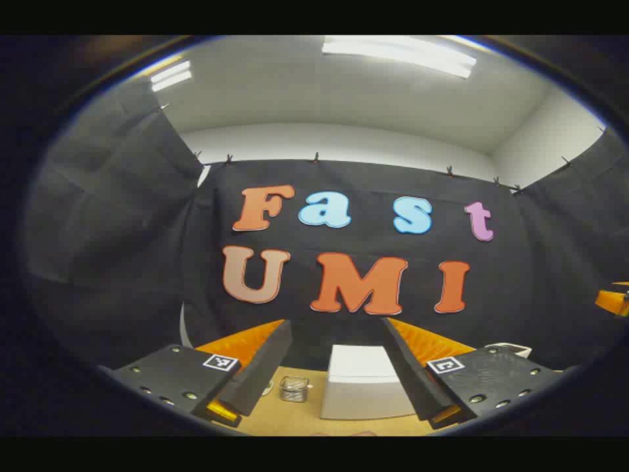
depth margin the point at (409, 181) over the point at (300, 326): 19.6 centimetres
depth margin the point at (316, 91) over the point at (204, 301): 65.1 centimetres
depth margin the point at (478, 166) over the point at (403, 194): 72.5 centimetres
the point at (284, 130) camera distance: 191.2 centimetres
